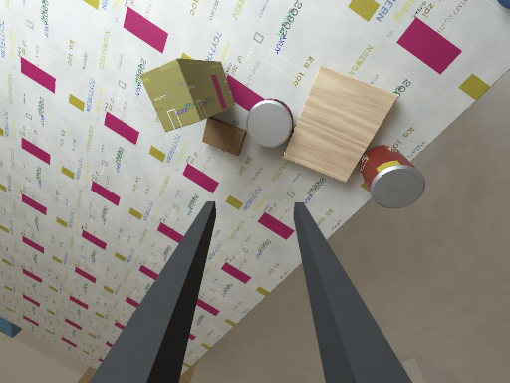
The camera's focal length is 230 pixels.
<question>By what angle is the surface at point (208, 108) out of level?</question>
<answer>90 deg</answer>
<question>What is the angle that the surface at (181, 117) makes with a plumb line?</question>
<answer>90 deg</answer>
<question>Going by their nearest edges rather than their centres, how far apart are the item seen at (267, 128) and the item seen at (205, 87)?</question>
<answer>3 cm</answer>
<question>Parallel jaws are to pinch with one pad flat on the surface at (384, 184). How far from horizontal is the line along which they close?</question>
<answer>90 deg</answer>
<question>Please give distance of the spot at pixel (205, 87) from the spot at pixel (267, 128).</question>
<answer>13 cm</answer>
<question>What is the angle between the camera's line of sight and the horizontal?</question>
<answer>60 deg</answer>
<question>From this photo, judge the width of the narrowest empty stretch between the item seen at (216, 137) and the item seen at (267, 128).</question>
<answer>1 cm</answer>
